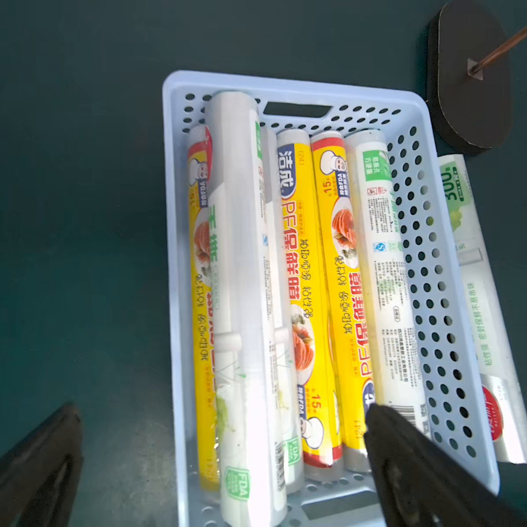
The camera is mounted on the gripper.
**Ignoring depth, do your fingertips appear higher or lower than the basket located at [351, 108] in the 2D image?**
lower

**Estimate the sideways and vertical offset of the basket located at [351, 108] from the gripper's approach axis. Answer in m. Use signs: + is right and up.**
0.117, 0.080

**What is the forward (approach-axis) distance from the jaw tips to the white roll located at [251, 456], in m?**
0.057

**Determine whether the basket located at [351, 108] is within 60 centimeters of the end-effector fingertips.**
yes

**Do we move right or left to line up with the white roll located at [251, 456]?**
right

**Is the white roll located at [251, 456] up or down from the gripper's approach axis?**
down

